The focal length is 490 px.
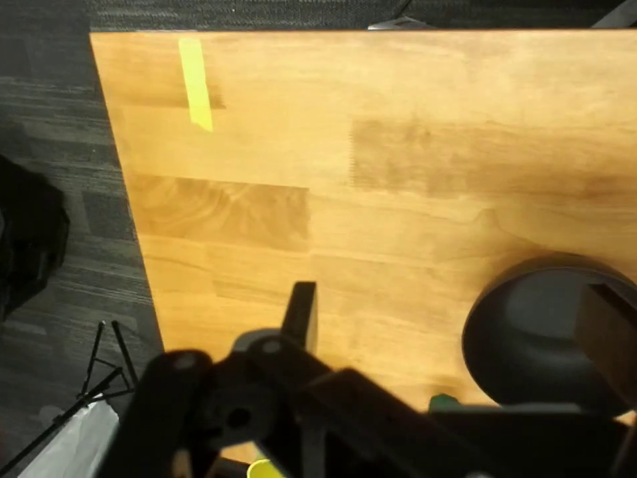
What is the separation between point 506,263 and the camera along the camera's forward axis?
1.530 feet

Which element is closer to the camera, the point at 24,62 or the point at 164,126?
the point at 164,126

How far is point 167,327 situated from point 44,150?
56.29 inches

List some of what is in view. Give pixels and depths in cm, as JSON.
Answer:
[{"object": "bowl", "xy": [512, 332], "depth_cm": 48.9}]

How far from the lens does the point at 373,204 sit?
19.30 inches

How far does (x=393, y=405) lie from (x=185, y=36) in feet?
1.605

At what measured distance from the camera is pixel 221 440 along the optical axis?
11.5cm

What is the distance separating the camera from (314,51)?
1.486 ft

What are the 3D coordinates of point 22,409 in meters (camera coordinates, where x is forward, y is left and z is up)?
(2.589, 1.493, -0.865)

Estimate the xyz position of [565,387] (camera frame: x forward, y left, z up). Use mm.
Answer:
(476, -251, -151)

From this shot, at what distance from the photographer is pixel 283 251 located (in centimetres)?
55.2

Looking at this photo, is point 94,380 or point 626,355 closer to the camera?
point 626,355

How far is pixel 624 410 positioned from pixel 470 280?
186 millimetres

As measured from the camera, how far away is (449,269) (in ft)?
1.606

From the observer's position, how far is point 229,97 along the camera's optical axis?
0.503 metres

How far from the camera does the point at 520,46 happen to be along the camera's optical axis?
0.388 m

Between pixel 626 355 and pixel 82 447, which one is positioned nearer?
pixel 626 355

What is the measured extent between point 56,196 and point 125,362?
0.723 metres
